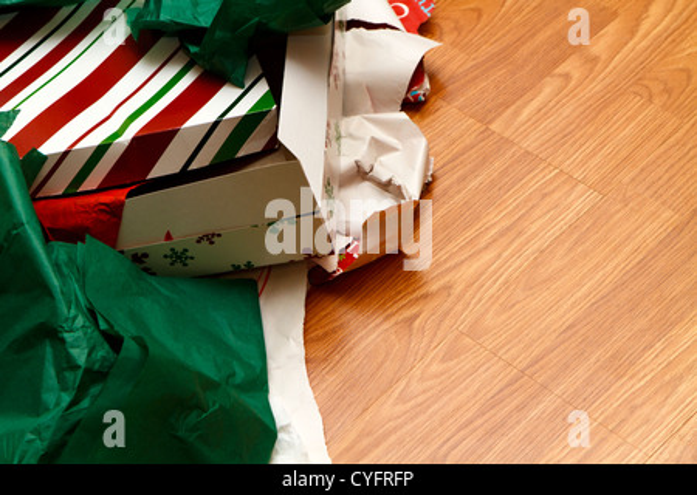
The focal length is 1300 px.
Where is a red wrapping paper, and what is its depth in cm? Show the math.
Position in the image: (84, 215)
Edges: (39, 220), (123, 211)
Size in pixels = √((123 - 39)² + (220 - 211)²) = 84 px
Physical size ≈ 9.1 cm
Depth = focal length · physical size / size in pixels = 1300 · 9.1 / 84 = 140.8 cm
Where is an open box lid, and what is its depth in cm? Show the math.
Position in the image: (265, 170)
Edges: (120, 248), (343, 62)
Size in pixels = √((343 - 120)² + (248 - 62)²) = 290 px
Physical size ≈ 31.4 cm
Depth = focal length · physical size / size in pixels = 1300 · 31.4 / 290 = 140.8 cm
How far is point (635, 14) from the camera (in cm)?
175.2
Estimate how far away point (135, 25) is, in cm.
143.4
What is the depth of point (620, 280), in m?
1.49
